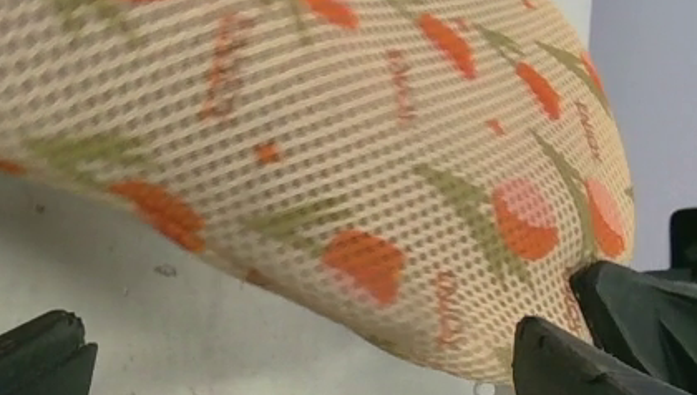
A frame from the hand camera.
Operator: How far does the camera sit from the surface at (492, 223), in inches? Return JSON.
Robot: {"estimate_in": 7}
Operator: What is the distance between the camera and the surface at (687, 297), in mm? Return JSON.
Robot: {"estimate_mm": 234}
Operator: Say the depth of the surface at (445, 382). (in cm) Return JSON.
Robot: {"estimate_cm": 45}
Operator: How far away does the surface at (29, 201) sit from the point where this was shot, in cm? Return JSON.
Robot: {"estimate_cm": 21}
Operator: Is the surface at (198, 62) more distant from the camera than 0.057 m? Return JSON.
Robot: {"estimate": true}
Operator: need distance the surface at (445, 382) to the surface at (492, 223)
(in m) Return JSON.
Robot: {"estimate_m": 0.29}
